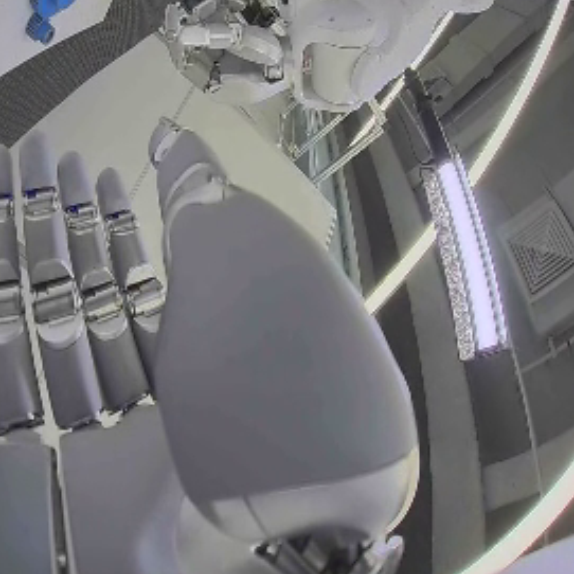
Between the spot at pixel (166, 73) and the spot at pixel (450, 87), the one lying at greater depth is the spot at pixel (450, 87).
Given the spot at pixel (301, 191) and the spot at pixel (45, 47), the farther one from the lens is the spot at pixel (301, 191).
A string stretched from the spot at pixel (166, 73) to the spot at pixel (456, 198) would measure 1237 mm.
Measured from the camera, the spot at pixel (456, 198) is 657 mm away.
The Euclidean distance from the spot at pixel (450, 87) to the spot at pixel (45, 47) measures 4648 mm.
